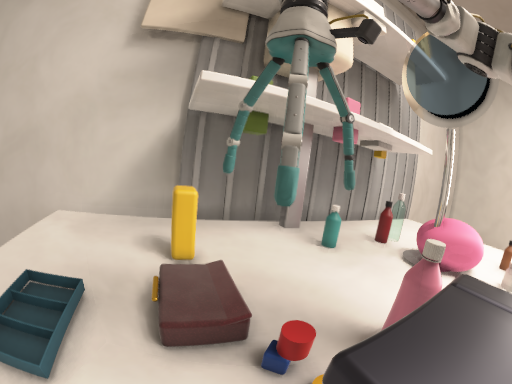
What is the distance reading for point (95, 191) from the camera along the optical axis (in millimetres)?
844

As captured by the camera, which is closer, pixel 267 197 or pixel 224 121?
pixel 224 121

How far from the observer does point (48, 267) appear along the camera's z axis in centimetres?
31.4

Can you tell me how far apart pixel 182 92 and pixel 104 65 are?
42.8cm

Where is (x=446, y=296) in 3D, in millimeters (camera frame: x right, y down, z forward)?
(104, 57, 79)

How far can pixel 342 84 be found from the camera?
114.4 cm

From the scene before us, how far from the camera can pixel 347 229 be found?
100.6cm

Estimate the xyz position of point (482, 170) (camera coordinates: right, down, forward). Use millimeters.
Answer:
(2954, -280, 1792)

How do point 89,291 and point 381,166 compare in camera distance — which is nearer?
point 89,291

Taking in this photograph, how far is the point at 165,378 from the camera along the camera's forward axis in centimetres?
18.6

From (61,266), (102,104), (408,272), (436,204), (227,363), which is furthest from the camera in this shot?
(436,204)

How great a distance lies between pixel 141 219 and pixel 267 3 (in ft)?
3.549

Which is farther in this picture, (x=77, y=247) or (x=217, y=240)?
(x=217, y=240)

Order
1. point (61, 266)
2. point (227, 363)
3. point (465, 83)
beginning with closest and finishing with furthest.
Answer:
point (227, 363) → point (61, 266) → point (465, 83)

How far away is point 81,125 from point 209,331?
1.026m

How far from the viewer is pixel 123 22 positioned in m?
0.724

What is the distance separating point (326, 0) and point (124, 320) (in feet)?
1.744

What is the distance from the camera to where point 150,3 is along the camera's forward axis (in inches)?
26.70

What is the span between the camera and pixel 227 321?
26.4 centimetres

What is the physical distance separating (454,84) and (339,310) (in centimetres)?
80.1

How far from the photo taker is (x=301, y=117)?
0.477 ft

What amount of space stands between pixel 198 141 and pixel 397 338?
0.946 metres

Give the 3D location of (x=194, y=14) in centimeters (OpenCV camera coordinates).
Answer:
(-28.5, -82.3, 76.8)
